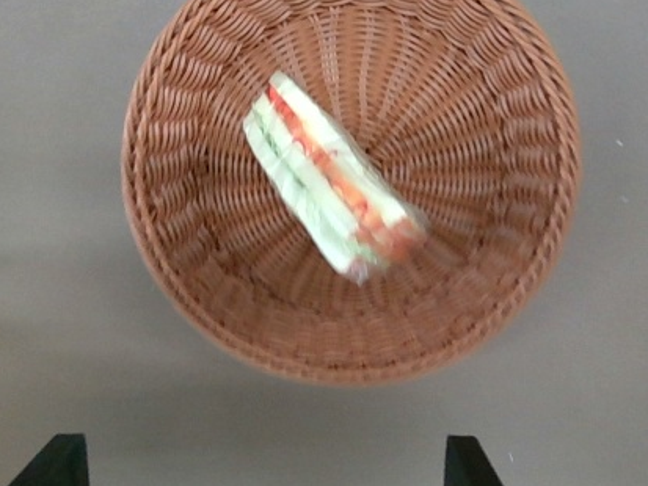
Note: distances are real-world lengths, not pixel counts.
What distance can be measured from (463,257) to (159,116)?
0.23 m

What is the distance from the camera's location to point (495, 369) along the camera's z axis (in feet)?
1.63

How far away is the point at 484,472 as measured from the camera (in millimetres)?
126

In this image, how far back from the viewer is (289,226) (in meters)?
0.44

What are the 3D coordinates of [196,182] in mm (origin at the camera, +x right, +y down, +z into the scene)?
(-91, -43, 434)

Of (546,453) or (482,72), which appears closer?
(482,72)

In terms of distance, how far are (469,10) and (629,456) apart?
40.2 cm

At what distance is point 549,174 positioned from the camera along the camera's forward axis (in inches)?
15.63

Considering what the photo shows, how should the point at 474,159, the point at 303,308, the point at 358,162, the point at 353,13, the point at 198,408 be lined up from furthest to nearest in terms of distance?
the point at 198,408 → the point at 303,308 → the point at 474,159 → the point at 353,13 → the point at 358,162

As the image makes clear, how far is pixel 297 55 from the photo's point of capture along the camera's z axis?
0.41m

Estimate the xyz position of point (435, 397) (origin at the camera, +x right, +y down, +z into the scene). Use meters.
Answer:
(0.093, 0.129, 0.505)

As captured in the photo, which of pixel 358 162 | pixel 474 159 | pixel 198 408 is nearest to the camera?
pixel 358 162

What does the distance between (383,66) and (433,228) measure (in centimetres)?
11.9

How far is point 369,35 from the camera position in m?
0.40

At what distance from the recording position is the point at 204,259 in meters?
0.44

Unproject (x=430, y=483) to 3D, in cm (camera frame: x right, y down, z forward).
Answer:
(9.4, 21.2, 53.3)

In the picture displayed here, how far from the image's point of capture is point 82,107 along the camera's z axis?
0.43 m

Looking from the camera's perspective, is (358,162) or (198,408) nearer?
(358,162)

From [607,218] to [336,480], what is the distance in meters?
0.31

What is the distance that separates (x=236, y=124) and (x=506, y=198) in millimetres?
197

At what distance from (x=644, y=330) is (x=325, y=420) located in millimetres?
268

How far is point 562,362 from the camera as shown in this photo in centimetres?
49.5
